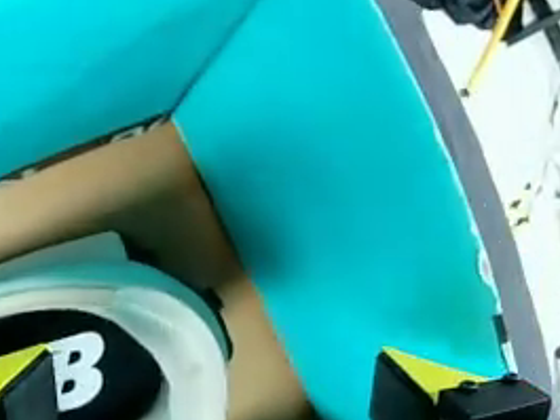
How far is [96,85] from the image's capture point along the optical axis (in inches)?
5.14

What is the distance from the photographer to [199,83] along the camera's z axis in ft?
0.609

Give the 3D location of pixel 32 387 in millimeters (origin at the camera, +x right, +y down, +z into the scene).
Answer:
(-55, 42, 85)

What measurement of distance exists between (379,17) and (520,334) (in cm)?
38.2

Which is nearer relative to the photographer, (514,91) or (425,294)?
(425,294)

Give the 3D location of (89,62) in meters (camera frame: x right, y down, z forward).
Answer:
(-0.052, -0.041, 0.111)

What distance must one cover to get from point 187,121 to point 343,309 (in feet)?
0.382

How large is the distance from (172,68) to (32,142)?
5.9 centimetres

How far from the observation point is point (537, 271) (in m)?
1.749

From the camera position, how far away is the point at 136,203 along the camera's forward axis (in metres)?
0.215

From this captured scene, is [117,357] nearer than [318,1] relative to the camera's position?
No

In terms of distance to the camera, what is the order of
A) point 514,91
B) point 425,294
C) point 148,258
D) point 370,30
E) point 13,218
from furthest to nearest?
point 514,91 → point 148,258 → point 13,218 → point 425,294 → point 370,30

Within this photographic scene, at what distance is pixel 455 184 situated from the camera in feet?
0.366

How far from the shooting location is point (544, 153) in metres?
1.897

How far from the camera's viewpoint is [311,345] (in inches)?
8.58

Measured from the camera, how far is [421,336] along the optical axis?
146mm

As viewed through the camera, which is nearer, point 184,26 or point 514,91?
point 184,26

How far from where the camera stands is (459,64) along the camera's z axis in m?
1.623

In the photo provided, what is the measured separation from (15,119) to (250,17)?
3.24 inches

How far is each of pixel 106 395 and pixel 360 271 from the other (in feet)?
0.361

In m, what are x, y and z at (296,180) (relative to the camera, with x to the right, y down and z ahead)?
(0.006, -0.011, 0.165)

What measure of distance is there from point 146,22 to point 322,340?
0.524 ft

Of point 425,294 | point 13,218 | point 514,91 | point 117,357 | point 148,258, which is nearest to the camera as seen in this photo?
point 425,294
